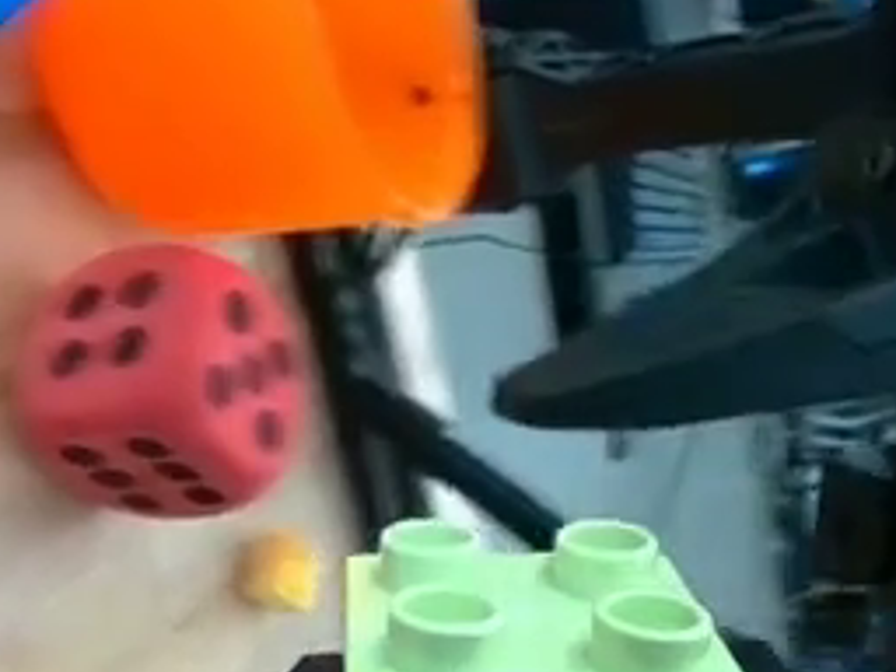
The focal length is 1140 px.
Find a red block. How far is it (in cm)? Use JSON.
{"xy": [159, 365], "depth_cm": 39.4}
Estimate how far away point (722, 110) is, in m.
0.491
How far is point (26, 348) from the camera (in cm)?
42.0
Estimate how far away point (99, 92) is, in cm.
42.8
